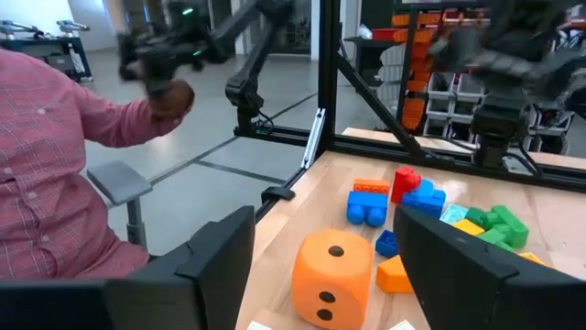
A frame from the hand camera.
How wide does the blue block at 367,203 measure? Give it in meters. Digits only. 0.063
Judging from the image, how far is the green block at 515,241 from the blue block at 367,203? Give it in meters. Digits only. 0.209
